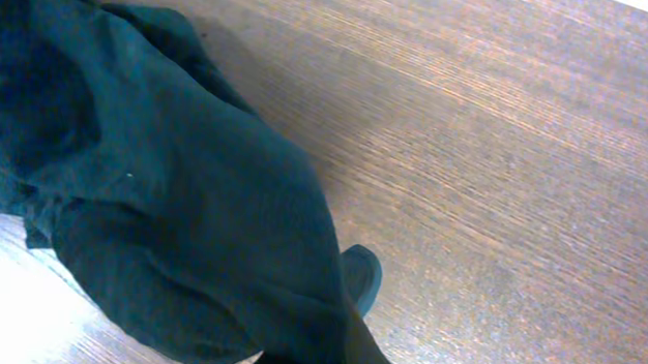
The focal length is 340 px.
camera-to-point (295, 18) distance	29 centimetres
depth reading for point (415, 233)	24 centimetres
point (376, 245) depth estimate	24 centimetres
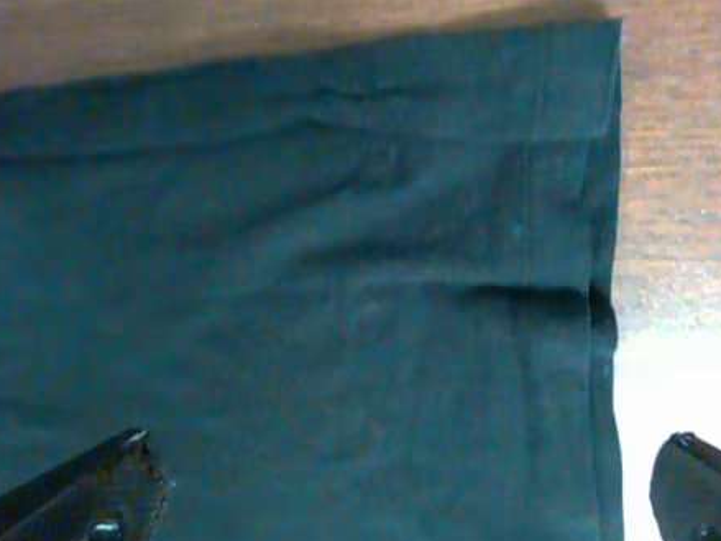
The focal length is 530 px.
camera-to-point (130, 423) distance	24 centimetres
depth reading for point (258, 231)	21 centimetres
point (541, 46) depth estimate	17 centimetres
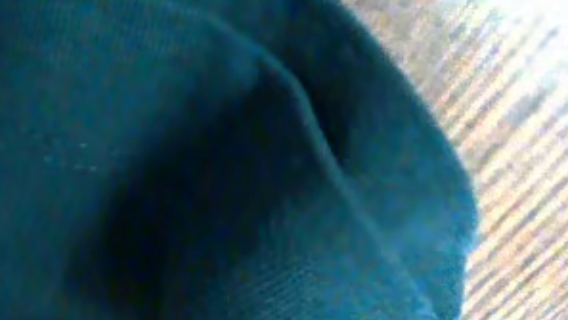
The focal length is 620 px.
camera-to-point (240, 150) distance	8 centimetres
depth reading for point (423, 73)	8 centimetres
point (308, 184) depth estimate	8 centimetres
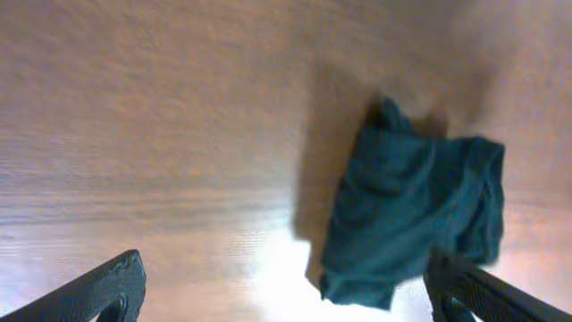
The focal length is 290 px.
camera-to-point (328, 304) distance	30 centimetres
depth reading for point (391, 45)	27 centimetres
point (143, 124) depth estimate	20 centimetres
